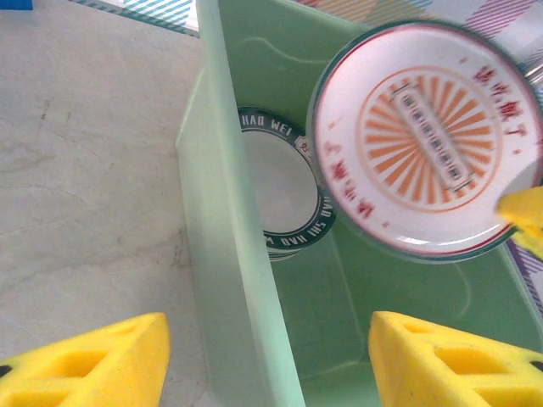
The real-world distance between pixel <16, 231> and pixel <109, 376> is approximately twelve inches.
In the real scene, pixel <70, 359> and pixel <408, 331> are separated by three inches, point to point.
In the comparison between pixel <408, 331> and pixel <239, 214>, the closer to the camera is pixel <408, 331>.
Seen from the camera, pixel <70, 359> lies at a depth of three inches.
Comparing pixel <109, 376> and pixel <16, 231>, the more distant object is pixel <16, 231>.
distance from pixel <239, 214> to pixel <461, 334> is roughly five inches
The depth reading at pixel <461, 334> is three inches.
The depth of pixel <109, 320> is twelve inches.
